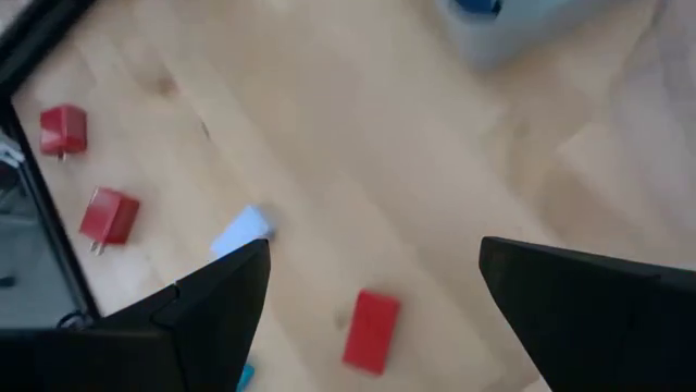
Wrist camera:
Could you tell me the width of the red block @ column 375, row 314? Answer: Something like 3.3 cm.
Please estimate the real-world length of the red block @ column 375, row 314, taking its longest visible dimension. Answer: Somewhere around 6.2 cm.
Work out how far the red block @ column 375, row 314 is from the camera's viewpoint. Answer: Around 29.2 cm.
